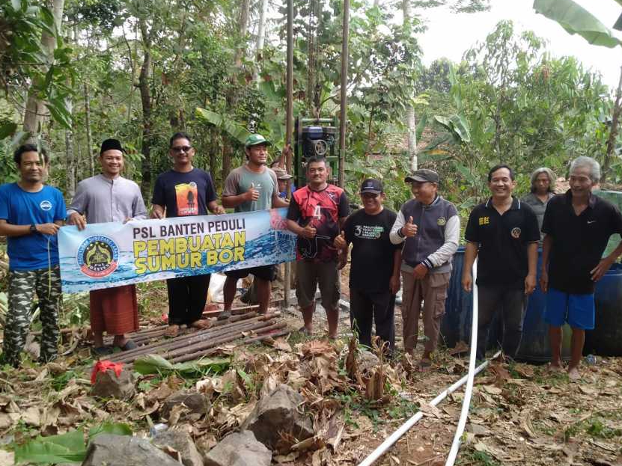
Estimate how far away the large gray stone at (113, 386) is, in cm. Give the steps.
Edge pixels: (91, 385), (135, 385)
True size ≈ 30.1 cm
Size in the image = 135 − 91 = 44 px
Focal length ≈ 530 px
Depth = focal length × true size ÷ size in the image = 530 × 30.1 ÷ 44 = 362.6 cm
